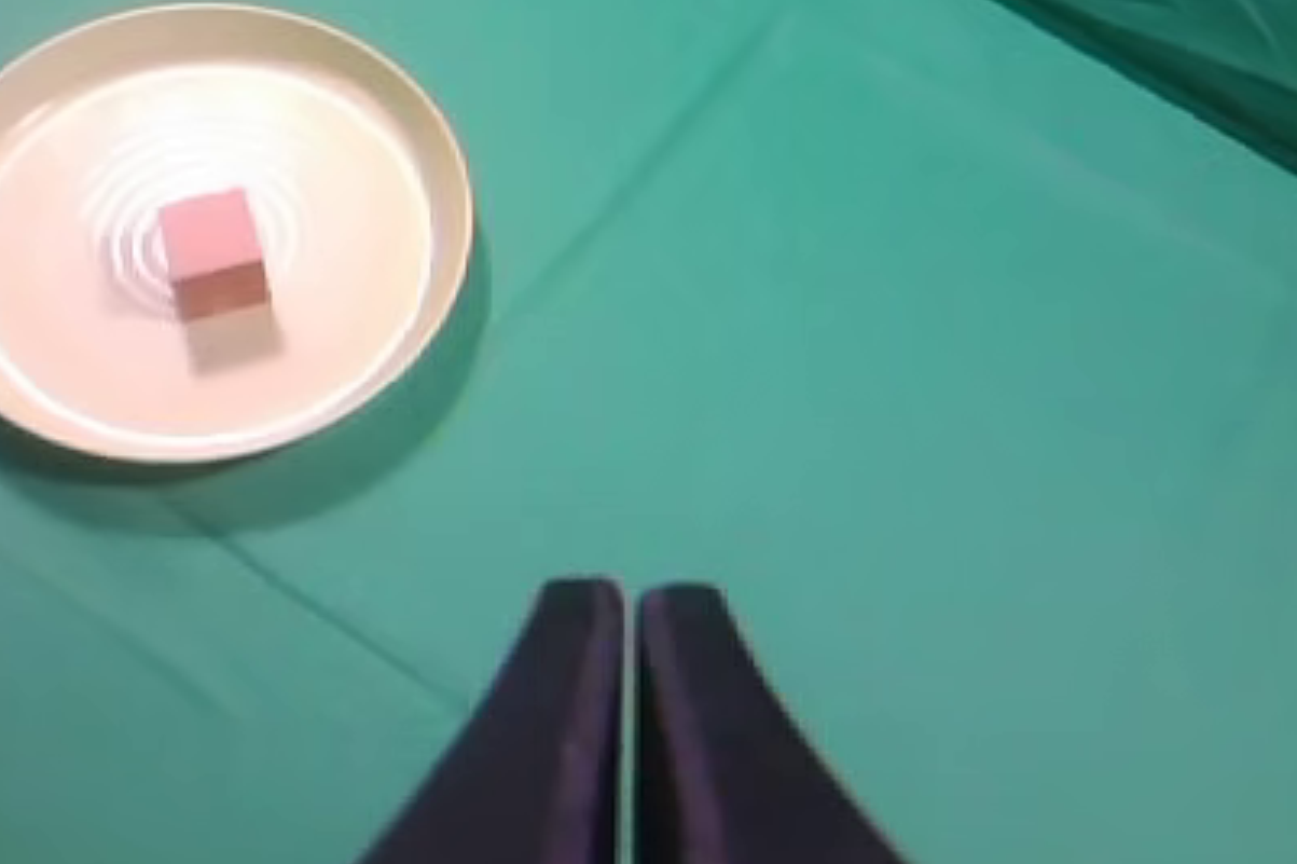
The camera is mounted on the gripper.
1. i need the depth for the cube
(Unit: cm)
Approx. 53.1 cm.
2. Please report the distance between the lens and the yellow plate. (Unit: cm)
Approx. 59.1 cm.
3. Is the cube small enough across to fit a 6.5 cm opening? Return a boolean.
True
